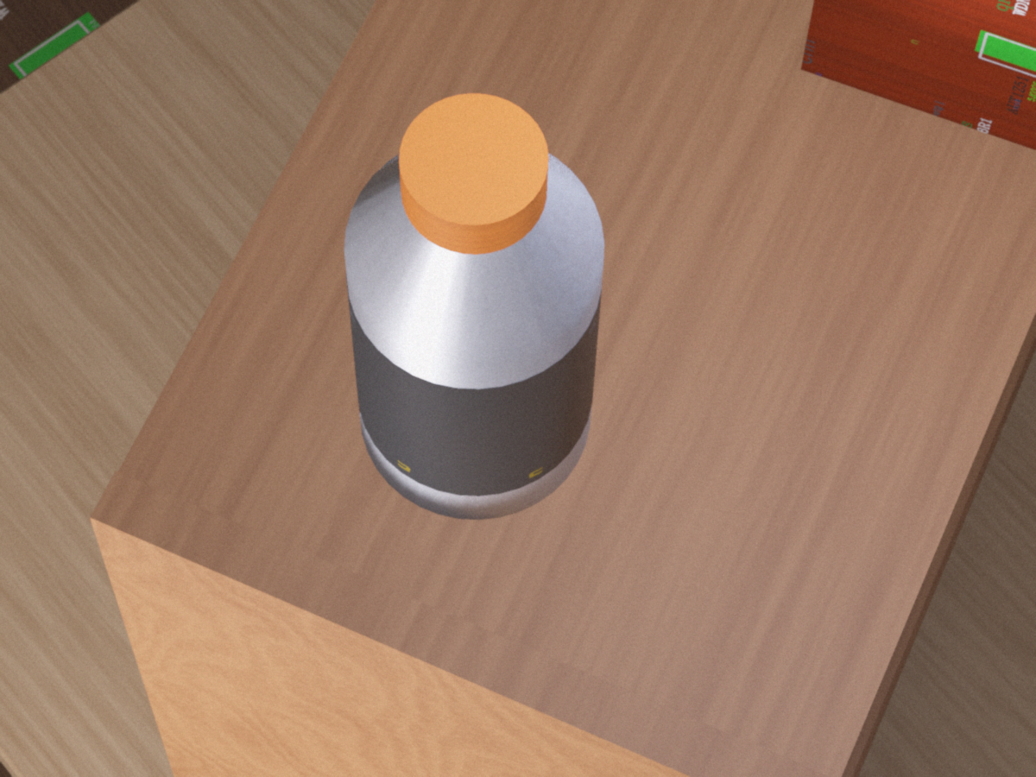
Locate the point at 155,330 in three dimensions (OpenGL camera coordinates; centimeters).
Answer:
(-16.7, 2.7, -137.2)

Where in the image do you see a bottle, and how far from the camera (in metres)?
[474, 311], 0.613 metres

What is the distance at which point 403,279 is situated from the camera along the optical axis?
61.5cm

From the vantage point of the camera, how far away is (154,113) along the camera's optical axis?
4.655 feet

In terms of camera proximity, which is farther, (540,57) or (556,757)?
(540,57)

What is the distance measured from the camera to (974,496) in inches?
52.29

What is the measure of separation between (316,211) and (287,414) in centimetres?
5.5

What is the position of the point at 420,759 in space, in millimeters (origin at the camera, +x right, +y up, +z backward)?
(-25, -94, -758)

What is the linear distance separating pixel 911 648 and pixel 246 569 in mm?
663

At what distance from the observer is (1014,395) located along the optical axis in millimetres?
1349

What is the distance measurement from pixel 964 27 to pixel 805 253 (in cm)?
6.8

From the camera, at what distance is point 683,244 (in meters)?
0.731

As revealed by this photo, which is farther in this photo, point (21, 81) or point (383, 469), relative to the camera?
point (21, 81)

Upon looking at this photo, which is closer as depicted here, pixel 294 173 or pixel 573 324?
pixel 573 324

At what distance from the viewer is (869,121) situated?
2.448ft

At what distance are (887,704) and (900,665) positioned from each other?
0.019 m

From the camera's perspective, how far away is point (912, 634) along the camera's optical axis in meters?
1.301

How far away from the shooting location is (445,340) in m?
0.618
